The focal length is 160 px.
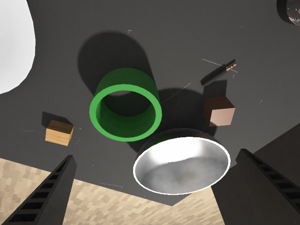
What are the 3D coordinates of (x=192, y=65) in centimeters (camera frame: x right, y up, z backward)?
(5.7, 6.3, -22.4)

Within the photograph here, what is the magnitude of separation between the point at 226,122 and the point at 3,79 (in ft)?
1.011

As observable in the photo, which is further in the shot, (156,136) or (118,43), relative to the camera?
(156,136)

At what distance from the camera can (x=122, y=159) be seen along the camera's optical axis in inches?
13.14

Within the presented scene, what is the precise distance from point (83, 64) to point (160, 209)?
217.6cm

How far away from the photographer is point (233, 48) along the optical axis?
21.4 cm

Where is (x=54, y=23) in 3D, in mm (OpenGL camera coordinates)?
(-109, 101, -181)

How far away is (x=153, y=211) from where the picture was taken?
2025 millimetres

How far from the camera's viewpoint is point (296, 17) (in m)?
0.173

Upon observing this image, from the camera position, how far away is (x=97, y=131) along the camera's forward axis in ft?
0.933

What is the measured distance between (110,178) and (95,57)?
27.8cm

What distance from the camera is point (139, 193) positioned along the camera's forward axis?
0.418 meters

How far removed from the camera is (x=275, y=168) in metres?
0.506

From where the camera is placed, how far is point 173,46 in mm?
207

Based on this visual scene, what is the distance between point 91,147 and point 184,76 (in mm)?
212
